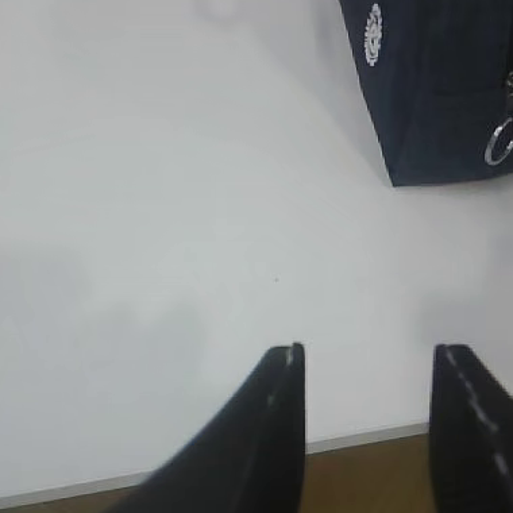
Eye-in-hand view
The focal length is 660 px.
> Along the approach axis only, how far from the fingertips to the point seen at x=471, y=38? Round it. Spell it out.
nine inches
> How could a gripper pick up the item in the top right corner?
Move over to it, then pinch an edge.
> Is the point seen at x=471, y=38 sitting left or right of the fingertips?
right
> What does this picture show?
Two dark gripper fingers reach over a mostly bare white tabletop, with a dark navy item bearing a pale emblem and a metal ring partly visible in the upper right corner.
